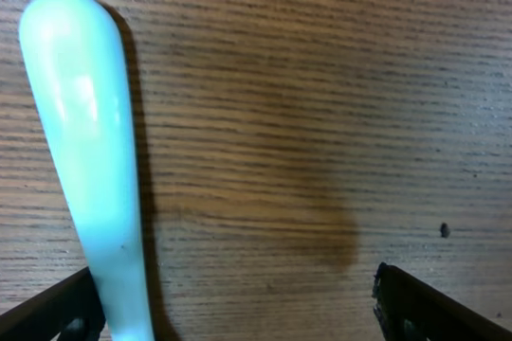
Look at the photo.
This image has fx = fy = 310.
Would you need to slide right to line up with the pale blue utensil handle? Reply YES or NO.
NO.

